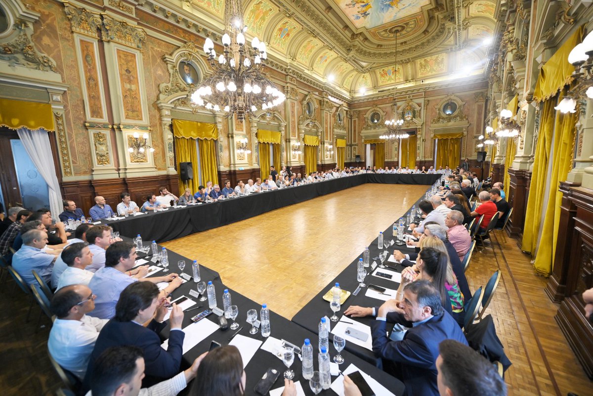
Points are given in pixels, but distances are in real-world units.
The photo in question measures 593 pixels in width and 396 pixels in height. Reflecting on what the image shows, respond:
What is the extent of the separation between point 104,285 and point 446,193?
7103 millimetres

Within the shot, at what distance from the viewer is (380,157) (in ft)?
60.5

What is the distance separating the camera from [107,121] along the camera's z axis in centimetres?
666

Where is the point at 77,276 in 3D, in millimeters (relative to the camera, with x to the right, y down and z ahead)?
(-2023, 727, 2227)

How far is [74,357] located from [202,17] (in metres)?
10.2

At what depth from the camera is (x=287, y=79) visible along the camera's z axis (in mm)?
12336

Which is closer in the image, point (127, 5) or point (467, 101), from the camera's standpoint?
point (127, 5)

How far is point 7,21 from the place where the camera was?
509cm

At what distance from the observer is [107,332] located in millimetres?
1397

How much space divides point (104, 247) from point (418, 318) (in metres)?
3.31

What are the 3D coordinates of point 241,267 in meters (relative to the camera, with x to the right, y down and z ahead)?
(-0.97, 1.23, 4.27)

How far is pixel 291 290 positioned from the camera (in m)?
3.51

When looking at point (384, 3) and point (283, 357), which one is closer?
point (283, 357)

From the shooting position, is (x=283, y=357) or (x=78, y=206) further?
(x=78, y=206)

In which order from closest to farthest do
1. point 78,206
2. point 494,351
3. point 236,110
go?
1. point 494,351
2. point 236,110
3. point 78,206

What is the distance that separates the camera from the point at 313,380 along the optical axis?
4.16 feet

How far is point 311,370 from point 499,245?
5.49m

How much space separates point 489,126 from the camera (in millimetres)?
11328

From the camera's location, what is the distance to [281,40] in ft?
37.0

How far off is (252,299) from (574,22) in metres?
5.42

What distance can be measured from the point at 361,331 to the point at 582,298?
2.44 metres

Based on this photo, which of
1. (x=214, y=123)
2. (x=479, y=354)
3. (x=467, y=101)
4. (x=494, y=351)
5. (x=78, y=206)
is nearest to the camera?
(x=479, y=354)

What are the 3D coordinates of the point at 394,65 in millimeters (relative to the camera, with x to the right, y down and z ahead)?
(6349, -8556, 15617)
